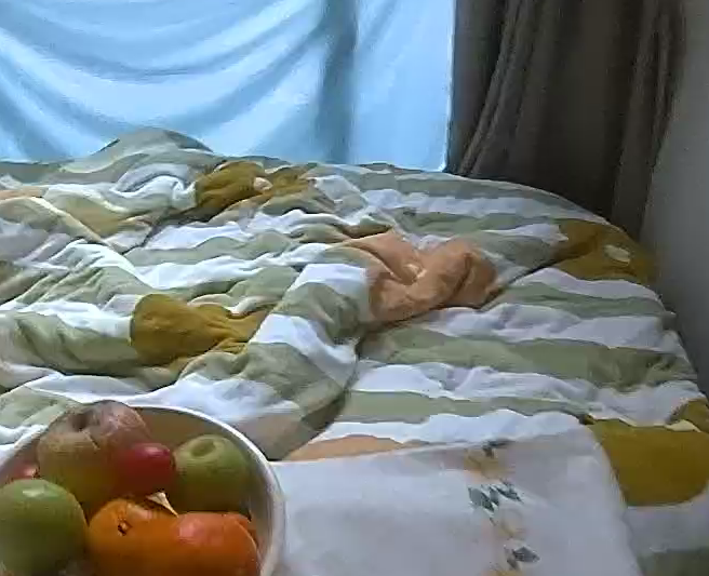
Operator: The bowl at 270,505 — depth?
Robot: 36.5 centimetres
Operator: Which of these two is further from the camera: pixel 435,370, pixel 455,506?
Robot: pixel 435,370
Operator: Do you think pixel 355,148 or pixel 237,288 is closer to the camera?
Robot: pixel 237,288
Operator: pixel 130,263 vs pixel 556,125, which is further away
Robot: pixel 556,125
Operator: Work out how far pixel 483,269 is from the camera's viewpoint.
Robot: 98.7 centimetres
